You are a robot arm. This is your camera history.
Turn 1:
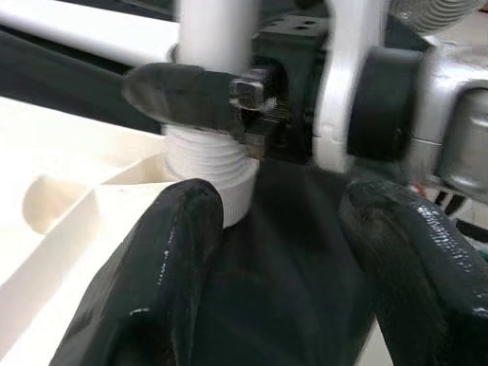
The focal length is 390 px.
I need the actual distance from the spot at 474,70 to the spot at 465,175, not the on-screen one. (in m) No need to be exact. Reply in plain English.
Measured point to point, the spot at 474,70 and the spot at 465,175 are 0.03 m apart.

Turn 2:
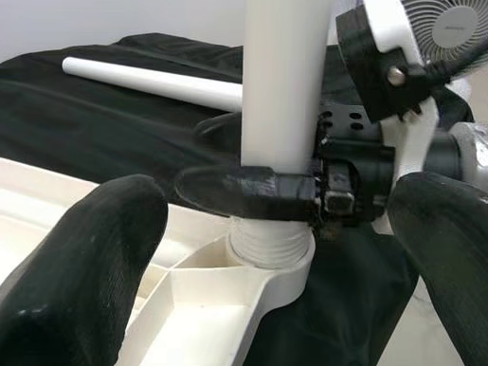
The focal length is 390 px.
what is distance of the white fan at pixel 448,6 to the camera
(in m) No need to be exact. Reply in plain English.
Along the camera's viewing axis, the white fan at pixel 448,6 is 0.63 m out.

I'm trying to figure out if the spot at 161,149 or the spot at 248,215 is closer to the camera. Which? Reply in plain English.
Between the spot at 161,149 and the spot at 248,215, the lens is nearest to the spot at 248,215.

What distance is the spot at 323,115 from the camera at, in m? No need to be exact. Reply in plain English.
The picture puts the spot at 323,115 at a depth of 0.21 m.

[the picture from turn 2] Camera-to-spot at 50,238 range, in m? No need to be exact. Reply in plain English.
The camera sees the spot at 50,238 at a depth of 0.07 m.

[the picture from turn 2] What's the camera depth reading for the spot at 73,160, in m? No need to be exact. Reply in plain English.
The distance from the camera to the spot at 73,160 is 0.35 m.

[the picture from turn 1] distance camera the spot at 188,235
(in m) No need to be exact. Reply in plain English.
The camera's distance to the spot at 188,235 comes out to 0.07 m.

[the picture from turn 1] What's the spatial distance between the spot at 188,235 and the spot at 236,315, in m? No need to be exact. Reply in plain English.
The spot at 188,235 and the spot at 236,315 are 0.12 m apart.

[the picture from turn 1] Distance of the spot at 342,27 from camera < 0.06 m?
No

